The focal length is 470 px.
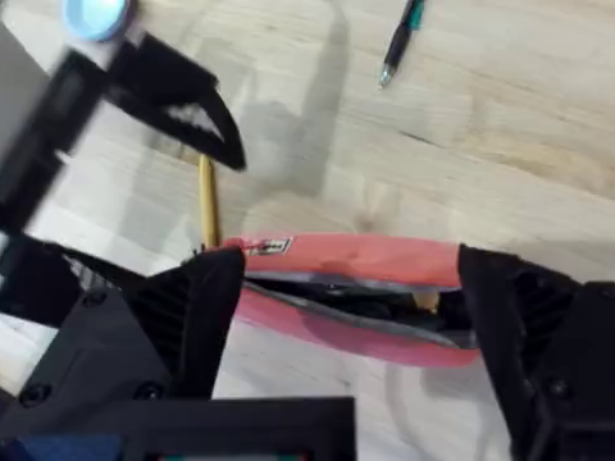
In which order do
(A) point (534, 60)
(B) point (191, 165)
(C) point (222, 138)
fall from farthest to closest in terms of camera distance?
1. (B) point (191, 165)
2. (A) point (534, 60)
3. (C) point (222, 138)

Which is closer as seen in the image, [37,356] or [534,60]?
[534,60]

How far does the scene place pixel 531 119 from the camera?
0.350 m

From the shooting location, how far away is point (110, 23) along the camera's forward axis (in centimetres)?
48.3

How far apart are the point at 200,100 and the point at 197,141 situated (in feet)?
0.089

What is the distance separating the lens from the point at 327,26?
418mm

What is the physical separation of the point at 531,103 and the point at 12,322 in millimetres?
544

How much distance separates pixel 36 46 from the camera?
54.0 centimetres

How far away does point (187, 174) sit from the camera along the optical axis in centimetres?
45.7

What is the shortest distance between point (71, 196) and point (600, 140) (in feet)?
1.614

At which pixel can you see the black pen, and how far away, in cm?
(396, 46), 38.5 cm

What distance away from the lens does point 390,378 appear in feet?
1.226

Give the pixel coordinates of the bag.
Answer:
[355, 256]

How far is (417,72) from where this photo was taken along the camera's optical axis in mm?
385

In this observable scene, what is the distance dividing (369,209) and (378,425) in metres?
0.175

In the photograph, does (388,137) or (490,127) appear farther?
(388,137)

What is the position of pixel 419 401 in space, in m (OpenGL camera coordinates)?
(0.088, -0.135, -0.364)

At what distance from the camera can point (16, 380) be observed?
50.9 centimetres

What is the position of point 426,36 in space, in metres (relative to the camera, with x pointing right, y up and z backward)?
(0.100, 0.164, -0.385)
